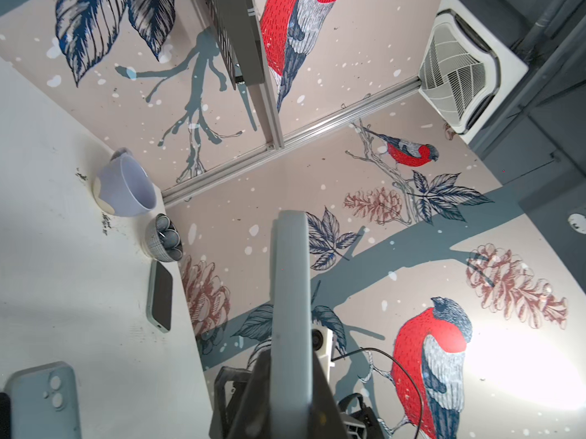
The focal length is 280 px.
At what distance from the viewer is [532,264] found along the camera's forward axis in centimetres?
73.6

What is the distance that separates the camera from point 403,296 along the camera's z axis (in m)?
0.754

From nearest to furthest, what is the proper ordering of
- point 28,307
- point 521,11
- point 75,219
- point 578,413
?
point 28,307 < point 75,219 < point 578,413 < point 521,11

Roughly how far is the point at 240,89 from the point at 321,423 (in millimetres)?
750

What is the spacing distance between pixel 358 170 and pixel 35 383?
82.0 cm

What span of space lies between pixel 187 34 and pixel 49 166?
13.52 inches

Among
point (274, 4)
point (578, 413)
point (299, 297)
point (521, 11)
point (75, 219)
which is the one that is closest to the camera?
point (299, 297)

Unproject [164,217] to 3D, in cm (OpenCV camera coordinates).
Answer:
(-31.6, -0.6, 67.4)

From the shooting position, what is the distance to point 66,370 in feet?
1.135

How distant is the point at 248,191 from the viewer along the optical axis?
0.910 meters

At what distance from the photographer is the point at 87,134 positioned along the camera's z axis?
583mm

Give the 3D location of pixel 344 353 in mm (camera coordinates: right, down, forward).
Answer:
(130, 316, 733)

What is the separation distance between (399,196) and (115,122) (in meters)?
0.773

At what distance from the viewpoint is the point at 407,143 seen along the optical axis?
89.3 cm

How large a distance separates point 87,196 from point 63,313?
0.732 ft

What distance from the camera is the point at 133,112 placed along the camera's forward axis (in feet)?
2.079

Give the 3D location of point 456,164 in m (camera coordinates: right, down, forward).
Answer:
(0.489, -0.156, 0.843)

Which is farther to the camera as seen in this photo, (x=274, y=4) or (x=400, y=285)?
(x=400, y=285)

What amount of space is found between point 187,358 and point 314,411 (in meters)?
0.680

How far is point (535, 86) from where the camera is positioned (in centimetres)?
184.2

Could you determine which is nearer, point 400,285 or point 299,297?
point 299,297

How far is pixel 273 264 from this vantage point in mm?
89

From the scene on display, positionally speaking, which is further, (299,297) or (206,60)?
(206,60)
